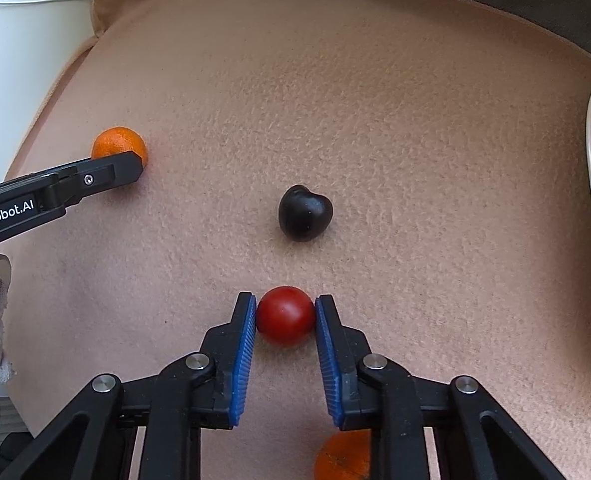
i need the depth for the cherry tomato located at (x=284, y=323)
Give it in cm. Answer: Roughly 11.2 centimeters from the viewpoint.
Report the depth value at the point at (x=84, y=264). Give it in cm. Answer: About 16.8 centimeters from the camera.
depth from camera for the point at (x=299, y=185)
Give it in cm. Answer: The camera is 13.4 centimeters from the point at (x=299, y=185).
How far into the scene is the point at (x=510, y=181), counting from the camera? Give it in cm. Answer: The depth is 12.1 centimeters.
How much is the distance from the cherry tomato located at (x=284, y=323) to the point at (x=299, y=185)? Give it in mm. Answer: 60 millimeters
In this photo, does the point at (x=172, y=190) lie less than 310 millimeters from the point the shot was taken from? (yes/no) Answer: yes
